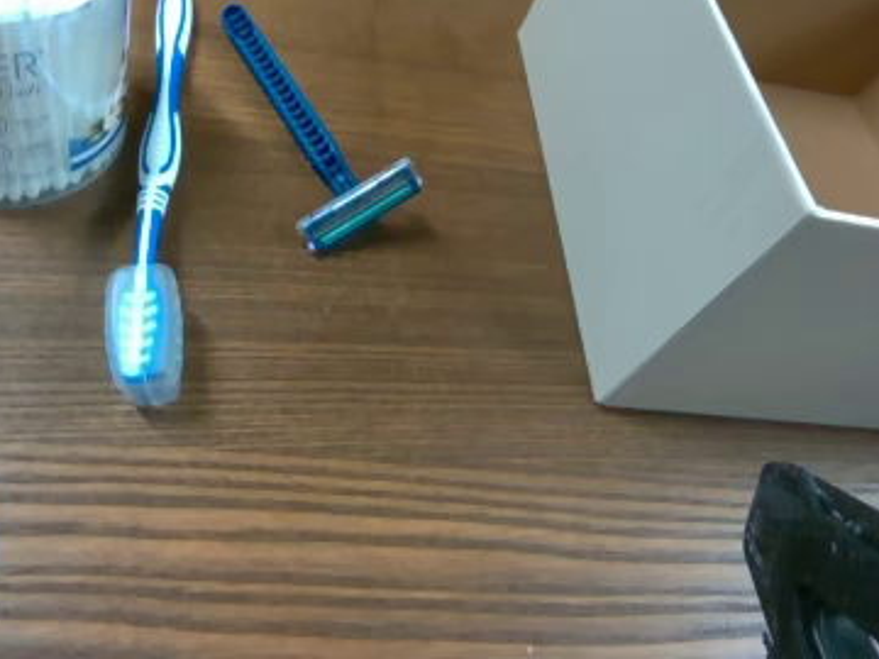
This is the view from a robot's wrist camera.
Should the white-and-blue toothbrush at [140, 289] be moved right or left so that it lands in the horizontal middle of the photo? Right
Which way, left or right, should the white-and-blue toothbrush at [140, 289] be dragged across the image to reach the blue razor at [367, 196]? Right
